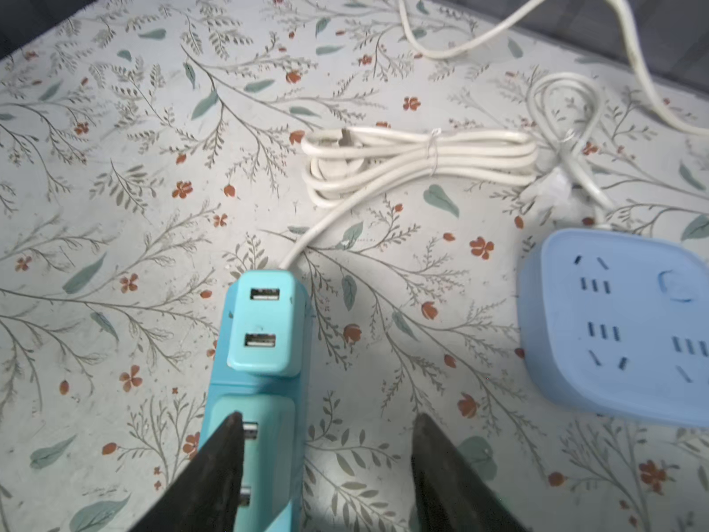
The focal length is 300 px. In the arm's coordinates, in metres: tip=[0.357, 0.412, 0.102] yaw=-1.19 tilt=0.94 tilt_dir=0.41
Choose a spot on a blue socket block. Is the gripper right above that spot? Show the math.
Blue socket block: at (636, 327)
Where the gripper would land: (330, 426)
Gap right in the picture ≈ 0.166 m
Gap up in the picture ≈ 0.043 m
Picture right, in the arm's axes = (cos(yaw), sin(yaw)) = (cos(-1.19), sin(-1.19)) = (0.372, -0.928)
Picture up, in the arm's axes = (-sin(yaw), cos(yaw)) = (0.928, 0.372)
Move = gap right × picture right + gap up × picture up = 0.166 × (0.372, -0.928) + 0.043 × (0.928, 0.372) = (0.102, -0.138) m
Target = tip + move = (0.357, 0.412) + (0.102, -0.138) = (0.459, 0.274) m
Length of the move = √(0.102² + (-0.138)²) = 0.172 m
Lined up (within 0.02 m)? 0.172 ≥ 0.02, so no
